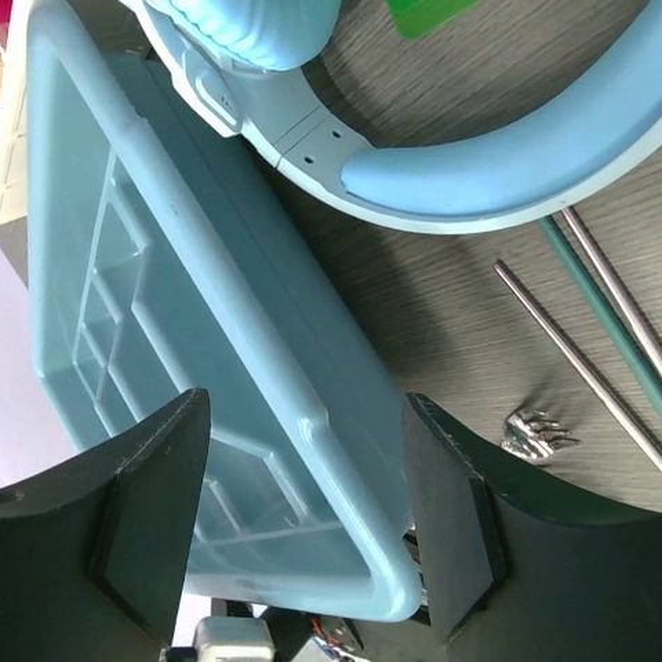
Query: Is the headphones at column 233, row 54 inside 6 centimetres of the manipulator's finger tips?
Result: No
